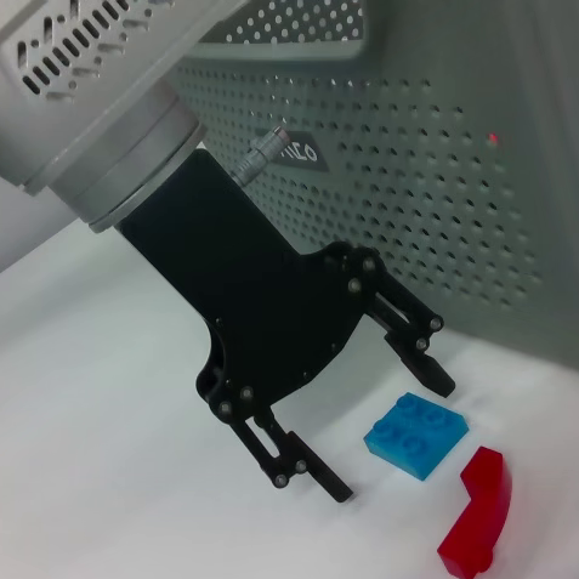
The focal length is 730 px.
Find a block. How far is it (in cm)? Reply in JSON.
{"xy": [416, 432], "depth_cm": 31.1}
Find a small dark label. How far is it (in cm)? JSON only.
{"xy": [299, 151], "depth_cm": 34.6}
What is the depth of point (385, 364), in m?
0.363
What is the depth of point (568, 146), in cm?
22.6
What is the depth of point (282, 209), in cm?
41.8
